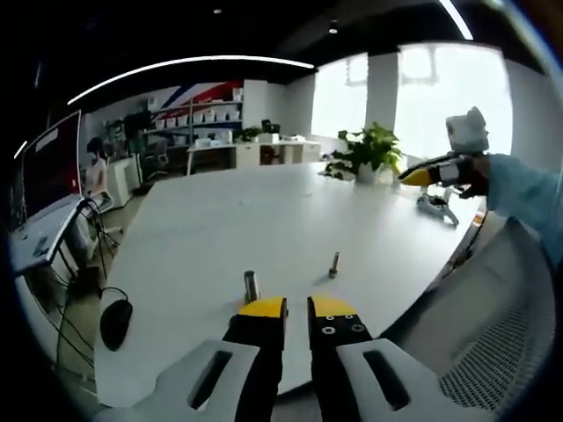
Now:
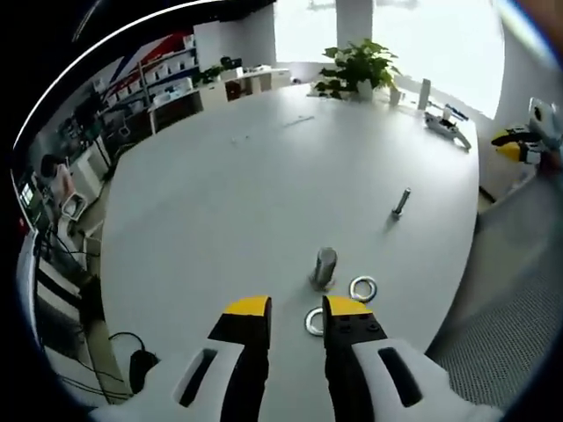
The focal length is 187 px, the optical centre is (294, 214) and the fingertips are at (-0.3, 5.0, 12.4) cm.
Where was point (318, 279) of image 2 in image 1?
[246, 294]
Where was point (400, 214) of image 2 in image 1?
[336, 273]
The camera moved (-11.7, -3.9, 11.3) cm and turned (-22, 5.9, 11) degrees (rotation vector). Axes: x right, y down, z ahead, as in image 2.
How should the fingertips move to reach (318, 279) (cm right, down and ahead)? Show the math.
Same point in image 1: (246, 294)
Lens distortion: small
Corrected for the turn = (246, 294) rotated by (22, -5.9, -11) degrees = (239, 228)
Disparity in x = 239 - 318 = -79 px
Pixels from centre = 239 - 294 = -55 px
Depth = (focal length * move right - pixels from centre * move ahead) / disparity = (187 * (-11.7) - (-55) * 11.3) / (-79) = (-2187.9 - (-621.5)) / (-79) = -1566.4 / (-79) = 19.8 cm
Right of the camera: about 2.7 cm
Down from the camera: about 7.2 cm
From the fingertips = (right, down, depth) - fingertips = (2.7, 7.2, 19.8) - (-0.3, 5.0, 12.4) = (3.0, 2.2, 7.4) cm
Would closing now pinch that exact spot? no
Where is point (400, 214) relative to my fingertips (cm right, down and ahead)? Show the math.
Same point in image 1: (336, 273)
Lens distortion: too large to triangulate
Depth by eye: about 26.9 cm
Right of the camera: about 17.3 cm
Down from the camera: about -0.1 cm
From the fingertips = (right, down, depth) - fingertips = (17.3, -0.1, 26.9) - (-0.3, 5.0, 12.4) = (17.6, -5.1, 14.5) cm
Would closing now pinch that exact spot? no
